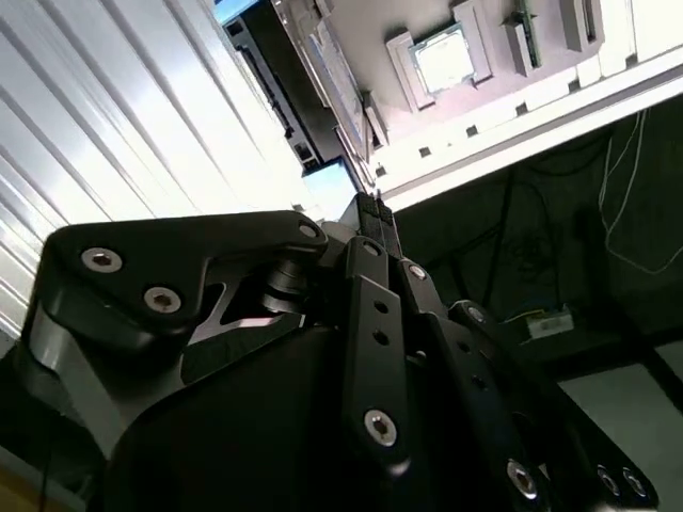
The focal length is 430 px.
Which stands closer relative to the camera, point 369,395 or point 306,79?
point 369,395

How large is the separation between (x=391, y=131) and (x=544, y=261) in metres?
1.252

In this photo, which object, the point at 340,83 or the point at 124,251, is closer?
the point at 124,251

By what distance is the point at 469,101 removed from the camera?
0.314 m

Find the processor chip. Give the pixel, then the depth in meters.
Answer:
(443, 56), 0.287 meters

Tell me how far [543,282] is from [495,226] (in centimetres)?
30.4

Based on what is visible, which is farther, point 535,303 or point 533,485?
point 535,303

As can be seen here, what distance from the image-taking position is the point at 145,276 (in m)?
0.075

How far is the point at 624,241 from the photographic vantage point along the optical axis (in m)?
1.356

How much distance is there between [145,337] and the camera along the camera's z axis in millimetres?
67

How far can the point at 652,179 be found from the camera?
123.7cm

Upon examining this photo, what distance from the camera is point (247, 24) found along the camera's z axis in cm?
15.9

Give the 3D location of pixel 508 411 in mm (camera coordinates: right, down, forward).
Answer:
(33, 30, 82)

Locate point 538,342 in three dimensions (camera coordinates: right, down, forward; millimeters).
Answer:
(762, 337, 1607)

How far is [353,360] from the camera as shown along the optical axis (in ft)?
0.247

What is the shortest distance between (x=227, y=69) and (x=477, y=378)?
0.993 feet

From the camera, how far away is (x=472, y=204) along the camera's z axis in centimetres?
128.3

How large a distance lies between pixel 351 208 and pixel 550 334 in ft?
5.427
